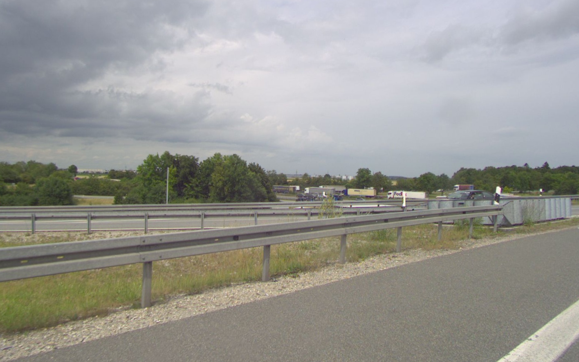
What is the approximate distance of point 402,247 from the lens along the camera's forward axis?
9097 mm

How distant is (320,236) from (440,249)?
12.6 feet

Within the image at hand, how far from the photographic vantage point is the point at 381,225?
829 centimetres

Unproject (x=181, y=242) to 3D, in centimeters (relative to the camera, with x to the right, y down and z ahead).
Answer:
(-353, 192, 1296)

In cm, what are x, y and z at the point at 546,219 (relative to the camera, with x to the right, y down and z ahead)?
(1006, 146, 1716)

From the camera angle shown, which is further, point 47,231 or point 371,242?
point 47,231

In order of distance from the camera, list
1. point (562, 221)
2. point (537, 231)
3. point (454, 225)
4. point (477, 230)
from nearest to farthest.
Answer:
point (477, 230) < point (537, 231) < point (454, 225) < point (562, 221)

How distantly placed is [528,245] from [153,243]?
1033cm

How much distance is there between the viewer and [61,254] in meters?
10.3

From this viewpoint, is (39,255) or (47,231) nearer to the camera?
(39,255)

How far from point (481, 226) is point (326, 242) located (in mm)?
6359

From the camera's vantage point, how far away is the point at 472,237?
1174cm

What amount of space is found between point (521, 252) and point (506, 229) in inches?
213

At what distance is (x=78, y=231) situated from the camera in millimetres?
14148

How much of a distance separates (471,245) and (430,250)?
1632mm

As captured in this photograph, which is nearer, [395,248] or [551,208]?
[395,248]

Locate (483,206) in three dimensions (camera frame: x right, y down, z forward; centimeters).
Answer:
(548, 70, 1222)

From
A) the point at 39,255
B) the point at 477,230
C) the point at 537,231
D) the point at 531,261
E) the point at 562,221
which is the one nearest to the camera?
the point at 531,261

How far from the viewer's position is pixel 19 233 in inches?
541

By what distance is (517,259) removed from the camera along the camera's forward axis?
322 inches

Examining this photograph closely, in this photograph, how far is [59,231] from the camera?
47.2 feet

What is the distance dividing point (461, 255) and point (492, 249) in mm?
1209

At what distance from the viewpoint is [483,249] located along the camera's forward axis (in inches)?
363
